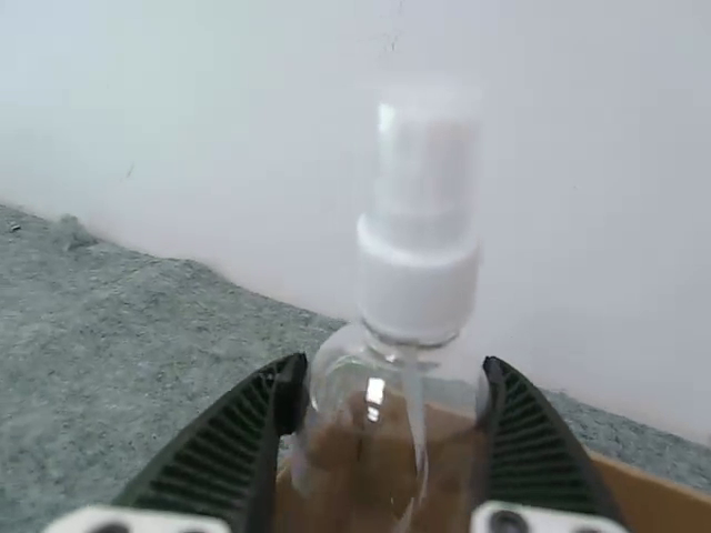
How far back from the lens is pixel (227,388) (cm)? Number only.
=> 24.1
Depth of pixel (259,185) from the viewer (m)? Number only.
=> 0.305
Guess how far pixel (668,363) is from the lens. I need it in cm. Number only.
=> 24.2
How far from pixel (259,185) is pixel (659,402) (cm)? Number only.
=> 24.7
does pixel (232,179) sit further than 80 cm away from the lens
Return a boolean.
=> false
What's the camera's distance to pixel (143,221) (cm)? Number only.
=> 35.3
